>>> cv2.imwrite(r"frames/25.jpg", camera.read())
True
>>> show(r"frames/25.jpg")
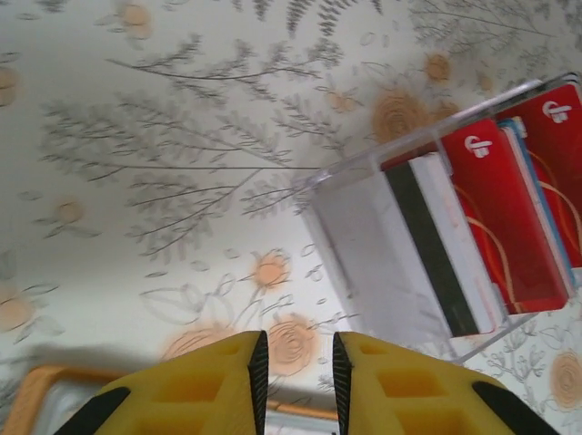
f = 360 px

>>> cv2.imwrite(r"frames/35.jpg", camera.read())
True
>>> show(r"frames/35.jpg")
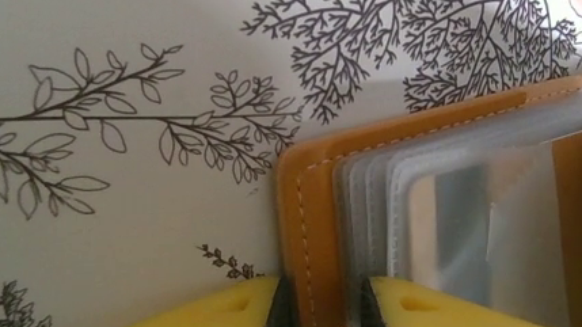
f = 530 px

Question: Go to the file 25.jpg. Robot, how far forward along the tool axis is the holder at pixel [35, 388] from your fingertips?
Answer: 19 mm

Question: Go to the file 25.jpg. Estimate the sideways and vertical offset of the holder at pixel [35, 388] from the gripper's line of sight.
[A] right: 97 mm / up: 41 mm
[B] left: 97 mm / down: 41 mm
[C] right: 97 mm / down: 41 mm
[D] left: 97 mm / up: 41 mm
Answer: [B] left: 97 mm / down: 41 mm

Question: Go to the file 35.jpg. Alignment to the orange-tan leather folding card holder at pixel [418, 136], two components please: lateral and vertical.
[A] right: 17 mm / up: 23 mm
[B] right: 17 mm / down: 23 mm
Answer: [A] right: 17 mm / up: 23 mm

